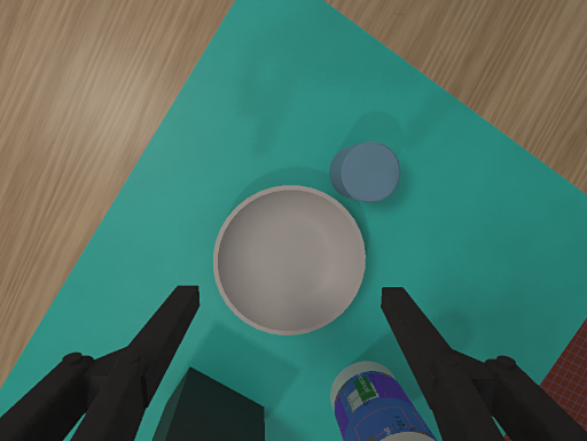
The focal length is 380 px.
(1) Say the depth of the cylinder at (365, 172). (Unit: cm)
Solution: 23.4 cm
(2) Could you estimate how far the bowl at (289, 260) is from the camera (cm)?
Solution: 27.5 cm
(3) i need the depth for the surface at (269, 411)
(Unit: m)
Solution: 0.292 m
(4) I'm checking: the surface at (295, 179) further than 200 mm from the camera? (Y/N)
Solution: Y
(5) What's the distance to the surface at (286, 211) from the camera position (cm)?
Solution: 26.9 cm
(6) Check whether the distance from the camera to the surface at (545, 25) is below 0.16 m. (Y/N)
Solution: N
